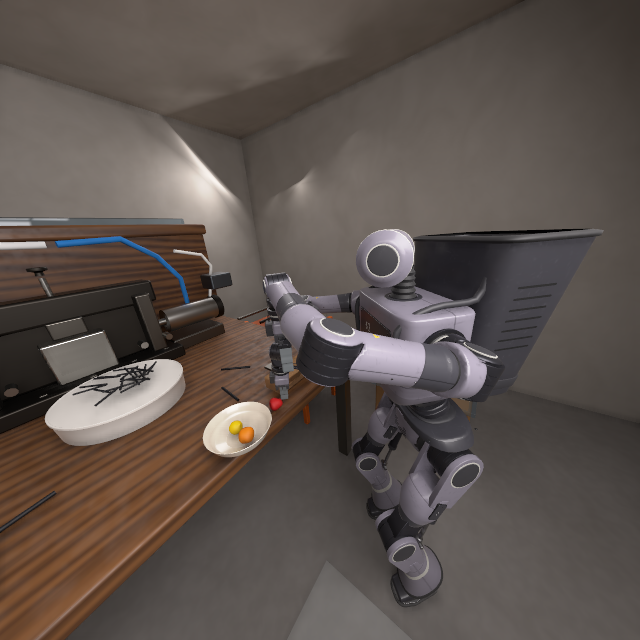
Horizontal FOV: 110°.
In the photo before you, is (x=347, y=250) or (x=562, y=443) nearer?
(x=562, y=443)

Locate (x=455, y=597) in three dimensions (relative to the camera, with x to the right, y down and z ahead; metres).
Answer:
(0.551, 1.128, 0.912)

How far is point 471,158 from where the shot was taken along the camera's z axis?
1.657m

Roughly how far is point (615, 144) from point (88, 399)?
2954 mm

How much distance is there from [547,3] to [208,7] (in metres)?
1.891

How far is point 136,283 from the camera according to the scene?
47.84 inches

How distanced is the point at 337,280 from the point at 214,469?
7.485 ft

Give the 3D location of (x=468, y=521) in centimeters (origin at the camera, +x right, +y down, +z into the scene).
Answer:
(75.6, 102.5, 114.1)

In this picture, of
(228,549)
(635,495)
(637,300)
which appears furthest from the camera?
(637,300)

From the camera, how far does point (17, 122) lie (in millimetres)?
1554

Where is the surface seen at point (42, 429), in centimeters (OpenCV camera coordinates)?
(-108.1, 42.7, 87.4)

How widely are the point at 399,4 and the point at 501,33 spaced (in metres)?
0.686

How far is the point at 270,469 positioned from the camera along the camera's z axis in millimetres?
1469

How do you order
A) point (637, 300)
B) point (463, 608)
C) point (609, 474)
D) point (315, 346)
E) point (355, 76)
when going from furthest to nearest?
point (355, 76), point (637, 300), point (609, 474), point (463, 608), point (315, 346)

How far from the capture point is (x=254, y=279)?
3355 millimetres

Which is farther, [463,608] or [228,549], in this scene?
[228,549]

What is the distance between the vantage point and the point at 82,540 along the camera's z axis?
52.9cm

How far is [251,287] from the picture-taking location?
333.4 centimetres

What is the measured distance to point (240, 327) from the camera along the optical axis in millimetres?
1746

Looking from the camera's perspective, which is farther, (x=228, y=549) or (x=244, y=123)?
(x=244, y=123)

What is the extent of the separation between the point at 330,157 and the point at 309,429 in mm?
2551

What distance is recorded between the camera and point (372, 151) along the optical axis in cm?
202.2

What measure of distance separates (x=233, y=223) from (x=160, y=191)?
0.832 meters
